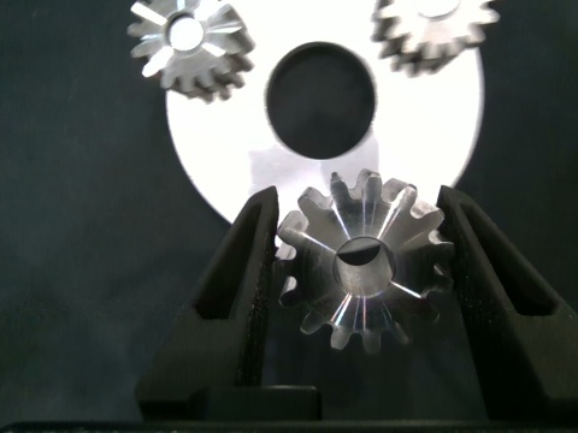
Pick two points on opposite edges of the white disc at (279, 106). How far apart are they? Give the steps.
True size ≈ 14.1 cm
Endpoints: (168, 115), (482, 92)
Size in pixels = √((482 - 168)² + (115 - 92)²) = 315 px
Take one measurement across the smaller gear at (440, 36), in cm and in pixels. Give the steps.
True size ≈ 4.3 cm
Endpoints: (375, 36), (483, 36)
Size in pixels = 483 - 375 = 108 px
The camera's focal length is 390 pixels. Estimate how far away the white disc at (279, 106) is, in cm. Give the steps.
Distance = focal length × true size / size in pixels = 390 × 14.1 / 315 = 17.5 cm
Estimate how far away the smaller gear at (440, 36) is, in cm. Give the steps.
Distance = focal length × true size / size in pixels = 390 × 4.3 / 108 = 15.5 cm
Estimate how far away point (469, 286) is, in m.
0.09
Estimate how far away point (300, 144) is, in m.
0.18
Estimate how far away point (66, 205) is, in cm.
19.2
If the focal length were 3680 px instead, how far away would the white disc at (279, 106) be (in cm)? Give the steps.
Distance = focal length × true size / size in pixels = 3680 × 14.1 / 315 = 164.7 cm
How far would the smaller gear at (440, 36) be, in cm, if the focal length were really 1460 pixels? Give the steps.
Distance = focal length × true size / size in pixels = 1460 × 4.3 / 108 = 58.1 cm
